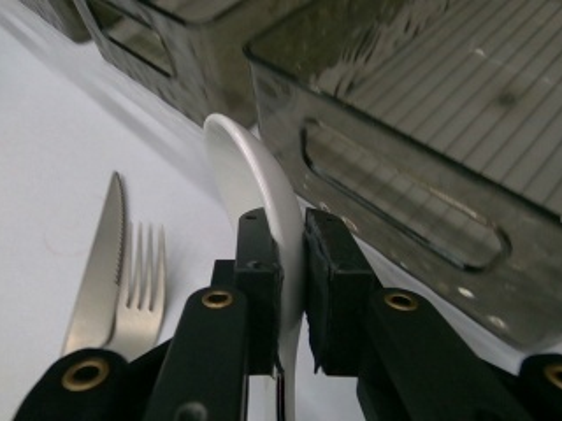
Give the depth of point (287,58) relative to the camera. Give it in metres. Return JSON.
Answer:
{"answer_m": 0.176}
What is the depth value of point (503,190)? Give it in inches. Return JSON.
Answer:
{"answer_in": 4.3}
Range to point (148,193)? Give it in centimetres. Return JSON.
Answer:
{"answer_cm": 20.8}
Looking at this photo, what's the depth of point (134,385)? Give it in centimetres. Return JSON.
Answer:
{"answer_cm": 5.8}
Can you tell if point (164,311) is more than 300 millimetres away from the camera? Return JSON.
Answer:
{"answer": false}
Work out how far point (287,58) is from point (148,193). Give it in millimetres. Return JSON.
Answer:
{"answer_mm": 103}
